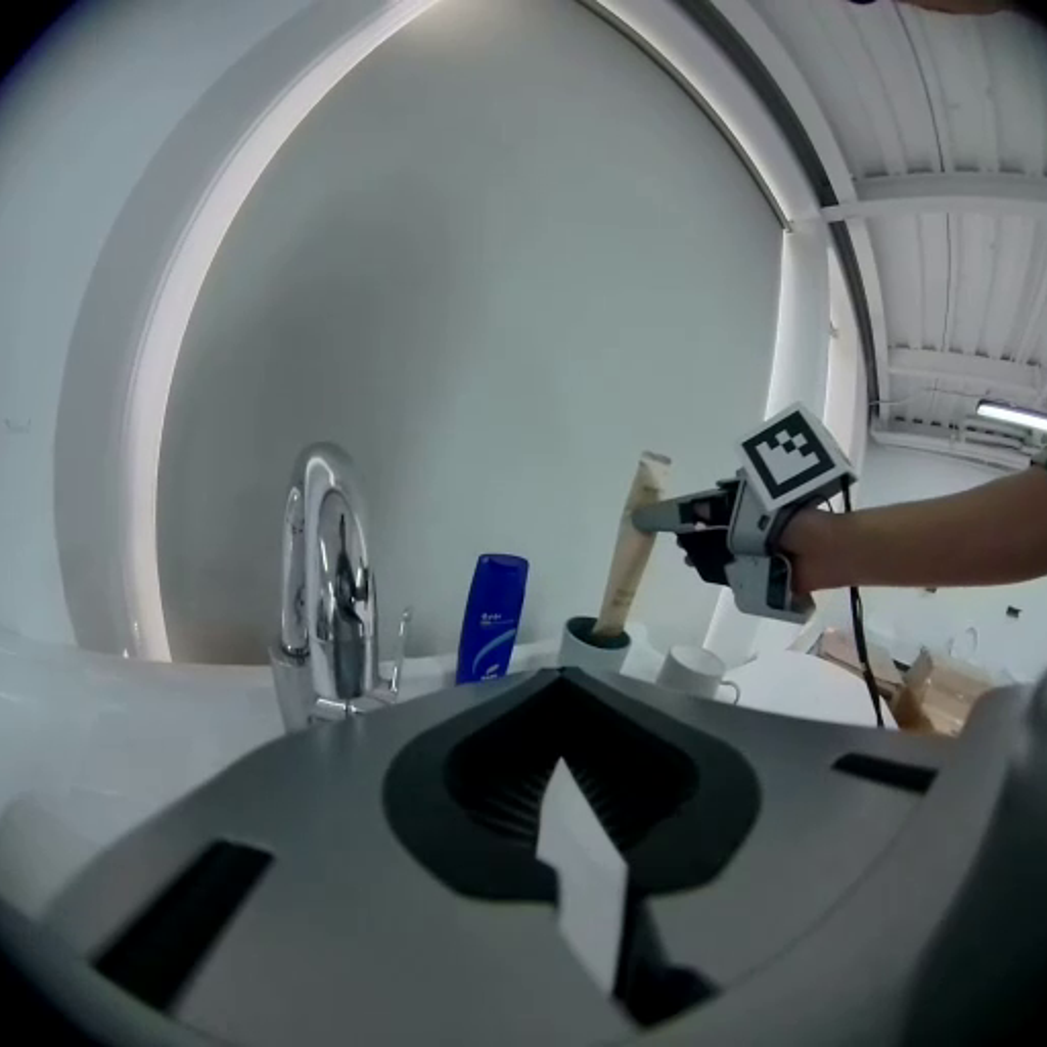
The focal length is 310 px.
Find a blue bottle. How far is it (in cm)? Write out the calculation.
Location: (495, 620)
Edges: (465, 615), (518, 625)
Size in pixels = √((518 − 465)² + (625 − 615)²) = 54 px
Real size ≈ 4.9 cm
Depth = focal length × real size / size in pixels = 310 × 4.9 / 54 = 28.1 cm
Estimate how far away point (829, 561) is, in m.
0.189
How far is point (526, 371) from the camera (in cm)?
44.3
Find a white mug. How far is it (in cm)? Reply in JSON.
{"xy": [702, 669], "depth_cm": 36.3}
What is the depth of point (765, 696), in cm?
76.0
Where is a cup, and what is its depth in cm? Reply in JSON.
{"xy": [594, 653], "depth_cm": 31.1}
